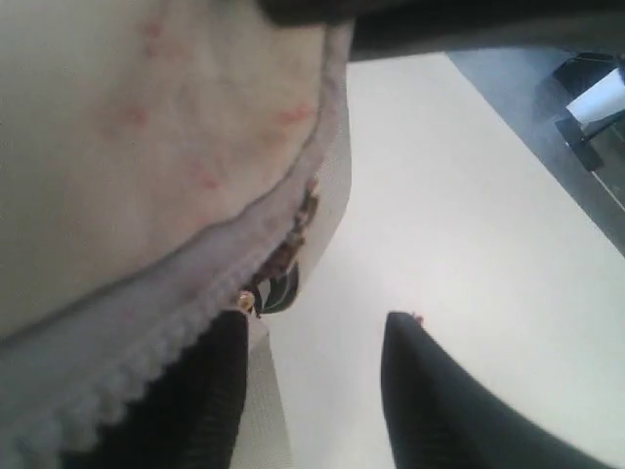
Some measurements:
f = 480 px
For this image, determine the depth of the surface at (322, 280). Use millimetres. 293 millimetres
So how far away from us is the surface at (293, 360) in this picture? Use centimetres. 26.2 centimetres
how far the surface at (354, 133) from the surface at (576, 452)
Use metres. 0.320 metres
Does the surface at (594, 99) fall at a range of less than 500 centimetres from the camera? yes
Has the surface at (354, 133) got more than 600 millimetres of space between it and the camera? no
